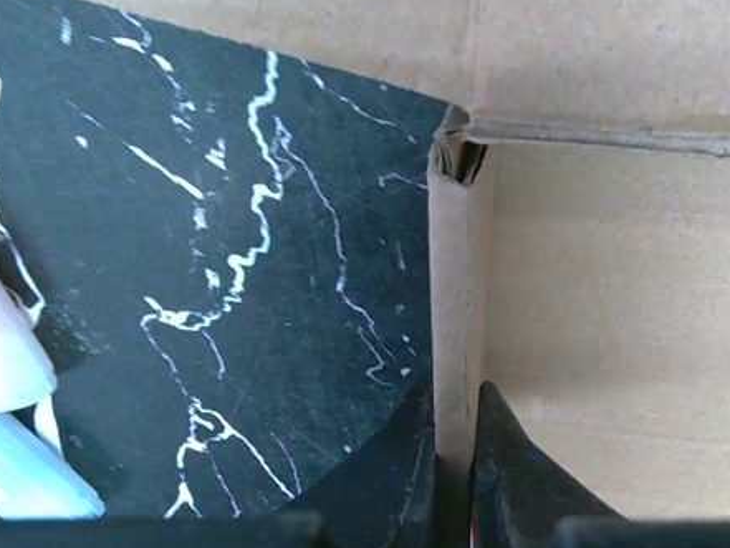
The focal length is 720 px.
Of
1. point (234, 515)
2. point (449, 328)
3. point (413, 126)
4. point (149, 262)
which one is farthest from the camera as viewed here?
point (234, 515)

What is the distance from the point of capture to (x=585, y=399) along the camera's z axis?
15.6 cm

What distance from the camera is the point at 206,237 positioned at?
0.540 feet

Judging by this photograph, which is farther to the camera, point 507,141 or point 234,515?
point 234,515

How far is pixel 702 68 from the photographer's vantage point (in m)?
0.113

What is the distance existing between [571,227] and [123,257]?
0.332 ft

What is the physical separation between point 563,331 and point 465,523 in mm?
56

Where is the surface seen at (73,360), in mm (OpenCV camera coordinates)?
(-72, 22, 190)

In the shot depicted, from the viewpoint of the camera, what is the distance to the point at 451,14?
121 mm

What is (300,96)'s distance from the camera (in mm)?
145

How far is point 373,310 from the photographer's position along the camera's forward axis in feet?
0.534

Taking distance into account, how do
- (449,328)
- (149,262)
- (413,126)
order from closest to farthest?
(449,328)
(413,126)
(149,262)

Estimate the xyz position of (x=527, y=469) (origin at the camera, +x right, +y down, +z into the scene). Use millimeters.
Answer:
(21, 26, 91)

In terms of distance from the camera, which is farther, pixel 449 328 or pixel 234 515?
pixel 234 515

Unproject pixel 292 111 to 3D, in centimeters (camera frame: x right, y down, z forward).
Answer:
(-1.4, -3.2, 14.7)

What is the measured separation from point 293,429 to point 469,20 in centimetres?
10.9

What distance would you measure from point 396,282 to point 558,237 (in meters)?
0.037

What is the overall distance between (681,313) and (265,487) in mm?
118

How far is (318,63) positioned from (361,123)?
14mm

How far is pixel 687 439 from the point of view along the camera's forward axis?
0.154 metres

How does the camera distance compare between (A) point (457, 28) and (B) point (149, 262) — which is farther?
(B) point (149, 262)

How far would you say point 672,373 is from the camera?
14.7 cm

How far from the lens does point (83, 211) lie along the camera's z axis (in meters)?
0.169
